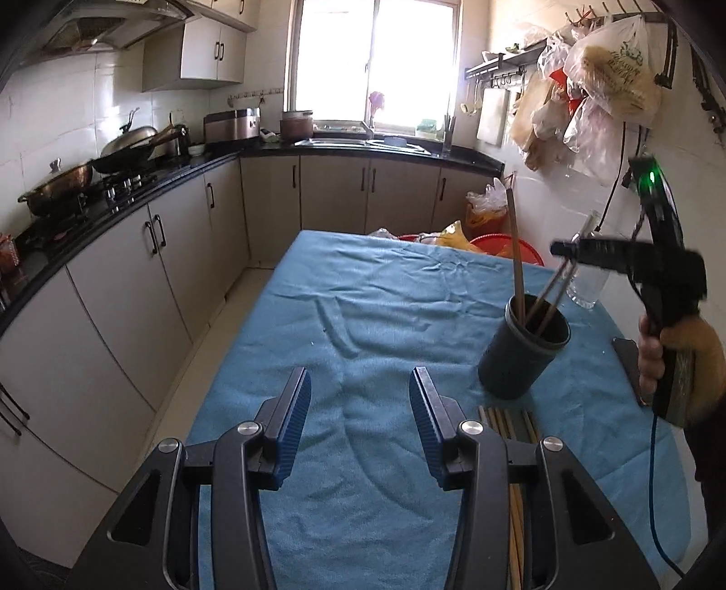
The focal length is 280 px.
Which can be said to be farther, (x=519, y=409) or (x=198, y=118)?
(x=198, y=118)

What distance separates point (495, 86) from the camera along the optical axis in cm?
112.7

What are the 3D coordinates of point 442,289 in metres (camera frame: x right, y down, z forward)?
(0.135, -0.021, 0.453)

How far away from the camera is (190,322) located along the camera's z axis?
110.9cm

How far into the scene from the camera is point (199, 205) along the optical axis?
1.041 metres

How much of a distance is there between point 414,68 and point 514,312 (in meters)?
1.988

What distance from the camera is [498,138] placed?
1220mm

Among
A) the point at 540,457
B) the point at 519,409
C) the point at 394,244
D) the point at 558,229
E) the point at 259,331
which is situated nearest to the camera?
the point at 540,457

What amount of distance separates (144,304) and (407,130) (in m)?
1.887

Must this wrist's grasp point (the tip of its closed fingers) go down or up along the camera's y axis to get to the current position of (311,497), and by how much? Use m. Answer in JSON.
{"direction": "down", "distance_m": 0.131}

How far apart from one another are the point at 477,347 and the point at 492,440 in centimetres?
30.7

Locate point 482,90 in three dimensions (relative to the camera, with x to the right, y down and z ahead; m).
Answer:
(0.773, -1.346, 1.271)

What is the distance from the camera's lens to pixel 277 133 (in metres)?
1.641

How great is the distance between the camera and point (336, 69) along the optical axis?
57.17 inches

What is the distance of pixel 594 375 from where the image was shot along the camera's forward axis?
1.030ft

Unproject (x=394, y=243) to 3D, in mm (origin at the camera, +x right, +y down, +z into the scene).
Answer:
(70, -123, 568)

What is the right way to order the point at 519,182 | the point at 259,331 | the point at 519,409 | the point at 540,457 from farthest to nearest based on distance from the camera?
1. the point at 519,182
2. the point at 259,331
3. the point at 519,409
4. the point at 540,457

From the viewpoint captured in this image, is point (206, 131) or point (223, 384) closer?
point (223, 384)

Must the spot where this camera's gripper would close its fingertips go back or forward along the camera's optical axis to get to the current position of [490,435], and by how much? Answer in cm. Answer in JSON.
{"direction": "back", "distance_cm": 5.8}

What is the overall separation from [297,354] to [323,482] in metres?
0.154

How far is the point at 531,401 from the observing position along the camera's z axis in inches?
11.22

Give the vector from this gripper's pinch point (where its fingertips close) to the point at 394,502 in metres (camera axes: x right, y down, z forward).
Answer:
(0.029, 0.138, 0.065)

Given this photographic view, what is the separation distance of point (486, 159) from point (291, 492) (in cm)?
180.5

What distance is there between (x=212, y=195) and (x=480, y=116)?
167.8cm

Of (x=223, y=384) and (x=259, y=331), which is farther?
(x=259, y=331)

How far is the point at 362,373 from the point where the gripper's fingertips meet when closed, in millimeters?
181

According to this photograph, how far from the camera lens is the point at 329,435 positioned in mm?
244
